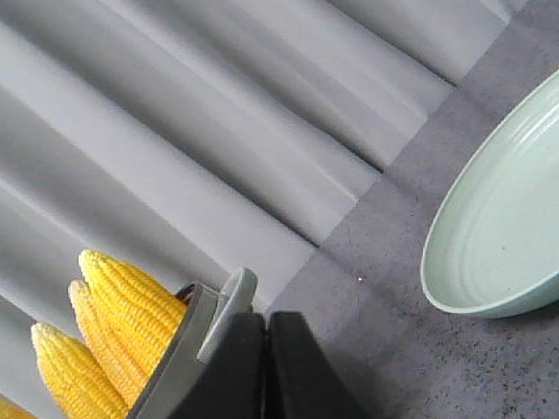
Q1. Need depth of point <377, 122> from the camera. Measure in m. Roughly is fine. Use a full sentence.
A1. The z-distance from the camera to point <377, 122> is 0.78 metres.

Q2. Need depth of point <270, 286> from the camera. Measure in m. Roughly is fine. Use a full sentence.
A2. The z-distance from the camera to point <270, 286> is 0.84 metres.

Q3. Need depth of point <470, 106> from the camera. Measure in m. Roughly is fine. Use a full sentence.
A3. The z-distance from the camera to point <470, 106> is 0.66 metres.

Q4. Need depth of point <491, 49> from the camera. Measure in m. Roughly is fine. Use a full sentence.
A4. The z-distance from the camera to point <491, 49> is 0.72 metres.

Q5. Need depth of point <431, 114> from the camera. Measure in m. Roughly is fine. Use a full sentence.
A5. The z-distance from the camera to point <431, 114> is 0.76 metres.

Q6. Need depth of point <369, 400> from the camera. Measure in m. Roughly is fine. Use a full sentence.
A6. The z-distance from the camera to point <369, 400> is 0.44 metres.

